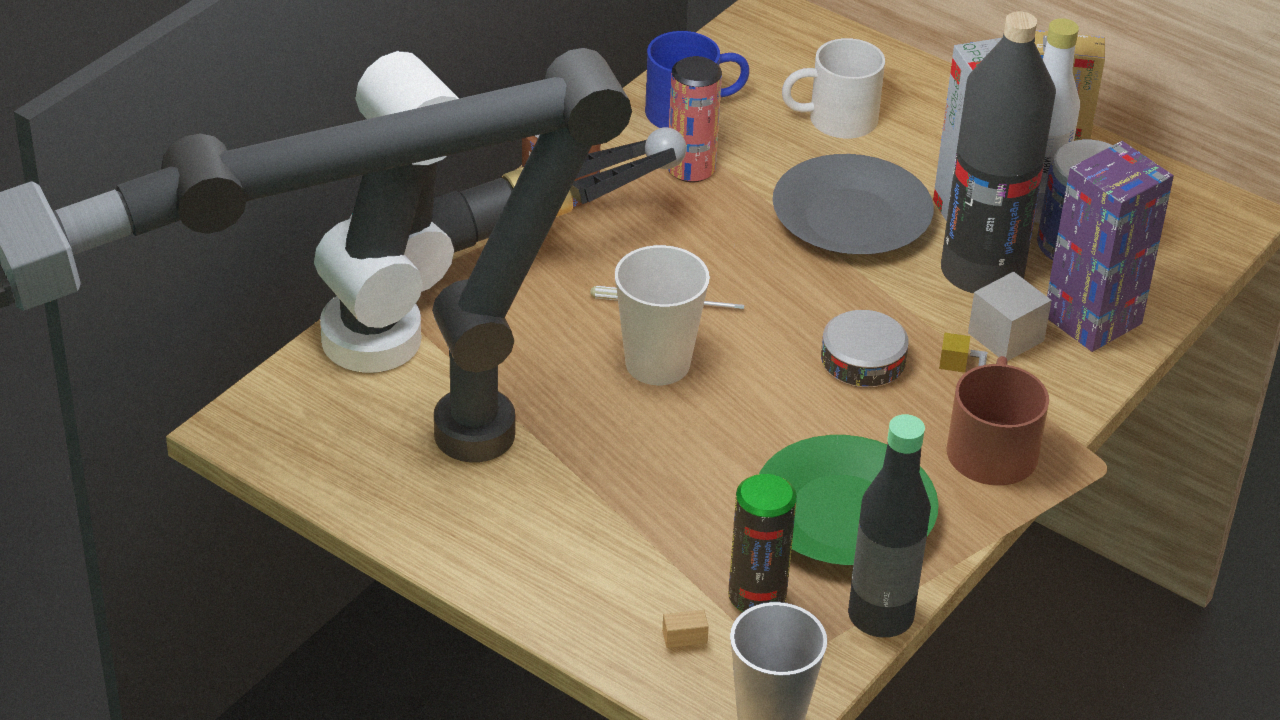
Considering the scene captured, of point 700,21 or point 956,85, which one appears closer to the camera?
point 956,85

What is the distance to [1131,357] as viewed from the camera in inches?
102.79

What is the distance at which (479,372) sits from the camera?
240.9 centimetres

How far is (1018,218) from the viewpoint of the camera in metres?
2.614

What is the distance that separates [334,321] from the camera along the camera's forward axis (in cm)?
255.9

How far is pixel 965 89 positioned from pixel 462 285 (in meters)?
0.550

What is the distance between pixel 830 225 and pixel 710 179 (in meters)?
0.148

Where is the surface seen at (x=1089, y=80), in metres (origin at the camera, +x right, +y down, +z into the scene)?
(0.470, -0.292, 2.712)

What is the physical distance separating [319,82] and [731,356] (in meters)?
0.507

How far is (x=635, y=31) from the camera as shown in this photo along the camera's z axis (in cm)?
314.2

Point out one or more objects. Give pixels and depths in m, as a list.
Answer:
- ball (665, 143): 2.648 m
- box (1107, 244): 2.527 m

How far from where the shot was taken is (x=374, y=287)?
97.94 inches

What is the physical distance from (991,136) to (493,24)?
0.623 meters

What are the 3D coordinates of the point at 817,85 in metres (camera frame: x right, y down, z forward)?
(0.195, -0.301, 2.848)

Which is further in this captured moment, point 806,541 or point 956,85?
point 956,85

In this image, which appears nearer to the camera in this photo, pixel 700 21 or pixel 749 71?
pixel 749 71

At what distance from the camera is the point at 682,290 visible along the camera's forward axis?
2.556m

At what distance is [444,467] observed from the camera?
246.2 cm
